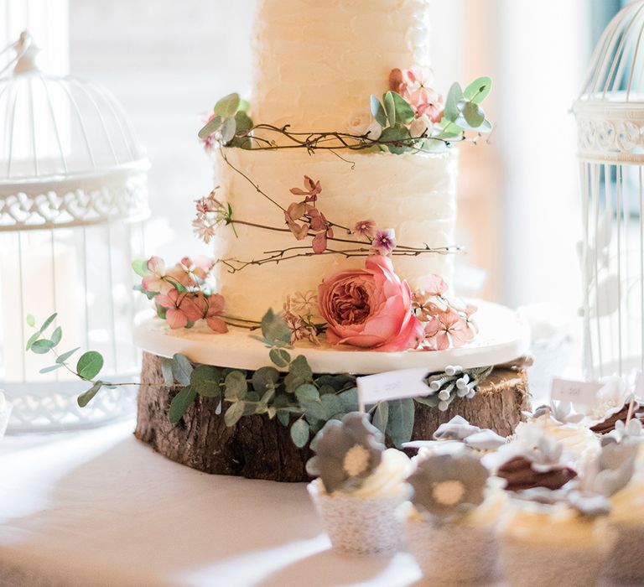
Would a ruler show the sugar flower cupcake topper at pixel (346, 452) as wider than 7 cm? no
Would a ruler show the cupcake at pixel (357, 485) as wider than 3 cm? yes
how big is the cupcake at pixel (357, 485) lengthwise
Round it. around 10 cm
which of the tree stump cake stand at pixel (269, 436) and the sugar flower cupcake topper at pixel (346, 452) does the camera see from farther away the tree stump cake stand
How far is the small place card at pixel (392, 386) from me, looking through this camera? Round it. around 109 cm
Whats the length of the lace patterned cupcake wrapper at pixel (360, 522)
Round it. around 7 cm
